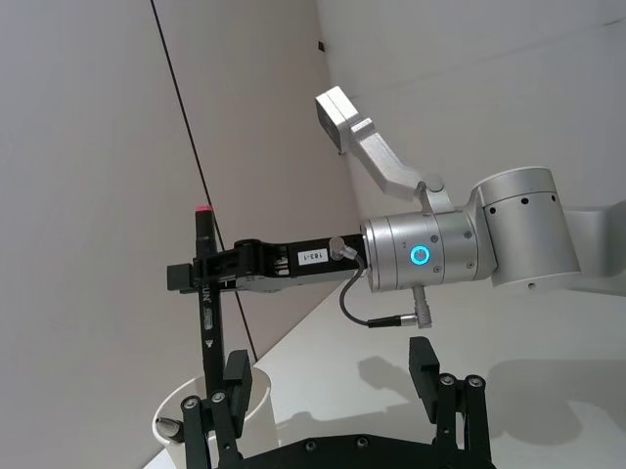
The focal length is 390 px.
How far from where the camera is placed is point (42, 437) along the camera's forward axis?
31.8 centimetres

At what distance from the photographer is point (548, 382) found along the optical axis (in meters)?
0.40

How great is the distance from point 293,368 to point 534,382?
0.28 meters

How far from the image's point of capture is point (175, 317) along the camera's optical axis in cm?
44.0

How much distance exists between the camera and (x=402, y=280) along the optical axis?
0.884 ft

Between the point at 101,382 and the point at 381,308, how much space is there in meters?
0.44

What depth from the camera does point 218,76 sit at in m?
0.53

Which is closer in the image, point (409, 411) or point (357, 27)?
point (409, 411)

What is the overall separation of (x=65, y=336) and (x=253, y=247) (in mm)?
214

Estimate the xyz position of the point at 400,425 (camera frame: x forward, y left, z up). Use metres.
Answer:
(0.380, -0.085, -0.196)

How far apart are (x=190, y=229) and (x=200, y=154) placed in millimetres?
97

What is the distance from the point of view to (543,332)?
1.645 feet

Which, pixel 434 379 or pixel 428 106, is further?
pixel 428 106

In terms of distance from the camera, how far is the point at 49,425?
32.3 cm

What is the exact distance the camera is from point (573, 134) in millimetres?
592

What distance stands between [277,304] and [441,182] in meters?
0.38

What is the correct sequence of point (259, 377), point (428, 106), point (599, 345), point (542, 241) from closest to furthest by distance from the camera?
point (542, 241), point (259, 377), point (599, 345), point (428, 106)

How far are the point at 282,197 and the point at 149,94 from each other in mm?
262

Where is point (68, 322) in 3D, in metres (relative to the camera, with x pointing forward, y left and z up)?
(0.343, 0.220, -0.085)

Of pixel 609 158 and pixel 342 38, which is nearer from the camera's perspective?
pixel 609 158

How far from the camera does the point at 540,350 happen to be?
46.1cm

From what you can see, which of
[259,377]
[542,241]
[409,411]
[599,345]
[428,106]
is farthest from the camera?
[428,106]

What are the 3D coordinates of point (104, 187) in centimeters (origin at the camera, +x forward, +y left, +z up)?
(38.1, 20.9, 4.1)
